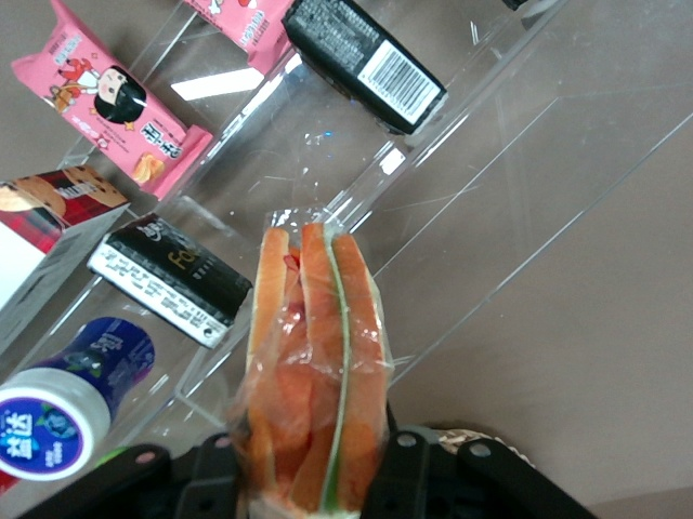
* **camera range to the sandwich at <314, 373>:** 13 centimeters
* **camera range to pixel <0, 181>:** 33 centimeters
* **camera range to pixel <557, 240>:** 35 centimeters
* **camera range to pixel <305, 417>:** 12 centimeters
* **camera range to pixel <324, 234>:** 18 centimeters
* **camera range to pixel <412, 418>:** 40 centimeters
